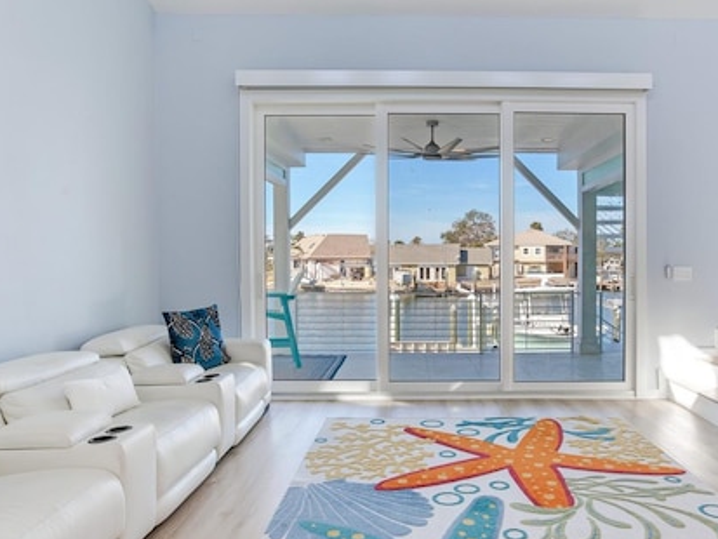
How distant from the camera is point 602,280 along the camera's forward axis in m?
4.74

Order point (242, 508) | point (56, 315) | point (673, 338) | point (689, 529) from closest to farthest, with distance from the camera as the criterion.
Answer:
point (689, 529) → point (242, 508) → point (56, 315) → point (673, 338)

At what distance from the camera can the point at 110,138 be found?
420 cm

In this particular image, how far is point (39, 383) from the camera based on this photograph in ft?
8.68

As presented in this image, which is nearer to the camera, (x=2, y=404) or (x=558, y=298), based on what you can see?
(x=2, y=404)

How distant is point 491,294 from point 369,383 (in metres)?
1.33

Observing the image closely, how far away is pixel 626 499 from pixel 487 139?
3.18 metres

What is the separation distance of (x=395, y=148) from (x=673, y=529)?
139 inches

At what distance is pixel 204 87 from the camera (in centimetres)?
492

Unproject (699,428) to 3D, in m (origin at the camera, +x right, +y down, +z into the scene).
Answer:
(2.42, 1.13, 3.69)

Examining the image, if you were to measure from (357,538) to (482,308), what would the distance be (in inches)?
113

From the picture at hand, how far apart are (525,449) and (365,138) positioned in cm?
294

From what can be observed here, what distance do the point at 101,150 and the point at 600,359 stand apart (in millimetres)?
4370

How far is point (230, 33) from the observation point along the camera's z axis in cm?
488

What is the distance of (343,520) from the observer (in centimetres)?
243

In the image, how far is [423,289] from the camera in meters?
4.84

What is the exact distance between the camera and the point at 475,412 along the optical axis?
165 inches

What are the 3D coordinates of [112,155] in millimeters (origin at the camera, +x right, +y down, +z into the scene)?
(-1810, -835, 4229)

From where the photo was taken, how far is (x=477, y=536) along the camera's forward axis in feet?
7.29

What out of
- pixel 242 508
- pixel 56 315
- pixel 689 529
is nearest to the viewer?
pixel 689 529

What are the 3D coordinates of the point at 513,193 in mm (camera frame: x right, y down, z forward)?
(1354, -654, 4702)

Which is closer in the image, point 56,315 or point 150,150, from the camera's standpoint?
point 56,315
